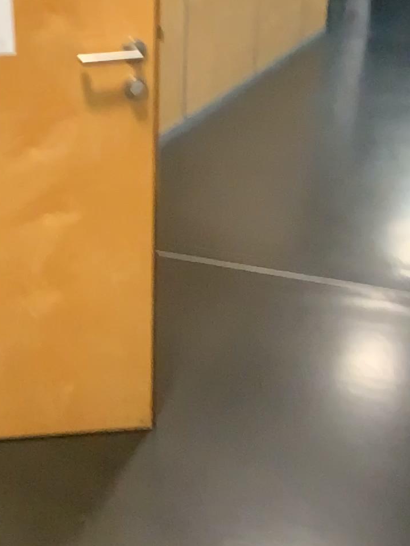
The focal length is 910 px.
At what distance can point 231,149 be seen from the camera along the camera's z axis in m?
4.61

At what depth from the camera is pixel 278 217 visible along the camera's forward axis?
377 cm

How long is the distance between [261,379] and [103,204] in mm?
803

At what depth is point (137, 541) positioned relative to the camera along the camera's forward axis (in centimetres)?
208

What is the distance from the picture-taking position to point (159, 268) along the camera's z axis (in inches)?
128

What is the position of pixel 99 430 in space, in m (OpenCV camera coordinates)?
(-0.28, 0.42, 2.43)

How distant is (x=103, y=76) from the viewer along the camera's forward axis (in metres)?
2.01

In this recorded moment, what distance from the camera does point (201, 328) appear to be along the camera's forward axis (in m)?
2.91

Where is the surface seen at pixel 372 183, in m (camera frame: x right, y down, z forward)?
(0.77, -0.41, 4.22)

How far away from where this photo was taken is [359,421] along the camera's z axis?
2503 millimetres

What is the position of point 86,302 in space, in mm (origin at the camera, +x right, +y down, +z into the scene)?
(-298, 74, 2275)

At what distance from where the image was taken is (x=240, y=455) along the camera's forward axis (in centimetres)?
235

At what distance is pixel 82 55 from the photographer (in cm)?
198
